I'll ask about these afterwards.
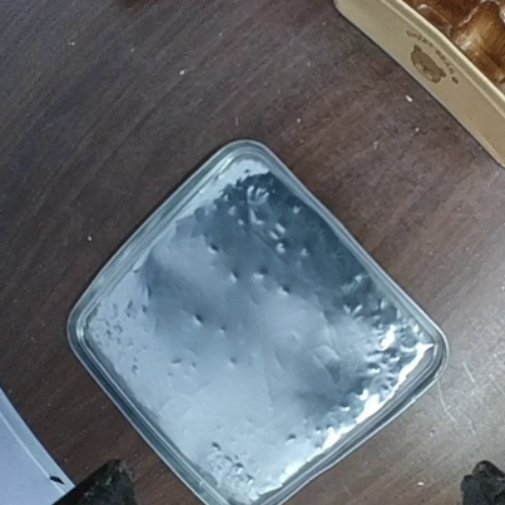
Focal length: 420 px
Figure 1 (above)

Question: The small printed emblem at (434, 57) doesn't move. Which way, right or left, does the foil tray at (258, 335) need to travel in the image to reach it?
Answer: right

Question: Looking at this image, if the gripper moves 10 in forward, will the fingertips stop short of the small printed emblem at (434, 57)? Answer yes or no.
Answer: no

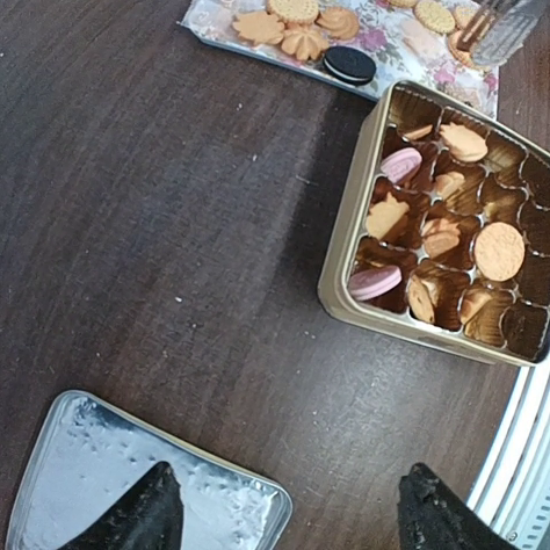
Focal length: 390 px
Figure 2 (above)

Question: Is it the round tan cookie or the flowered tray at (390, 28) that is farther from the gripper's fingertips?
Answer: the flowered tray

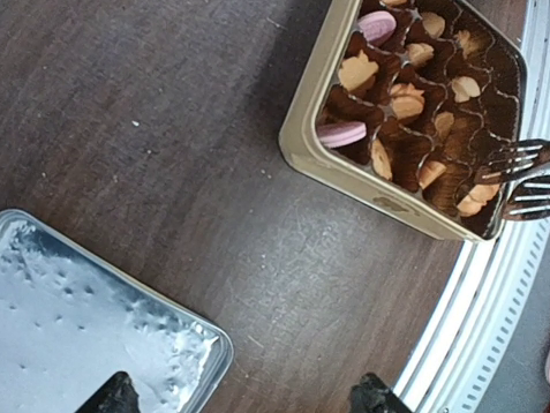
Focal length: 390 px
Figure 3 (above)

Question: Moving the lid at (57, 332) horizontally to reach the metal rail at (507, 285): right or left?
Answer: right

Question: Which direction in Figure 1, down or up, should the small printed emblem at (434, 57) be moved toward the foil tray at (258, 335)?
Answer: down

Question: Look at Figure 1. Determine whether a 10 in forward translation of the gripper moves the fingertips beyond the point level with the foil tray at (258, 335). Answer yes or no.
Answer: yes

